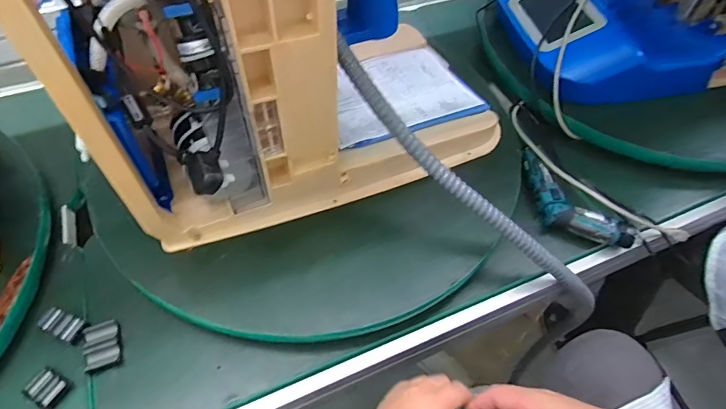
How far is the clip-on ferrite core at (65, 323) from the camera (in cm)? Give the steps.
Edge pixels: (43, 314), (80, 335)
True size: about 5.8 cm
Apparent size = sqrt((80 - 43)^2 + (335 - 314)^2) = 43 px
Focal length: about 430 px
Distance from the camera = focal length * true size / apparent size = 430 * 5.8 / 43 = 58.0 cm
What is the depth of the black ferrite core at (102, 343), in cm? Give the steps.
Edge pixels: (102, 321), (102, 369)
True size: about 6.4 cm
Apparent size = 369 - 321 = 48 px
Distance from the camera = focal length * true size / apparent size = 430 * 6.4 / 48 = 57.3 cm
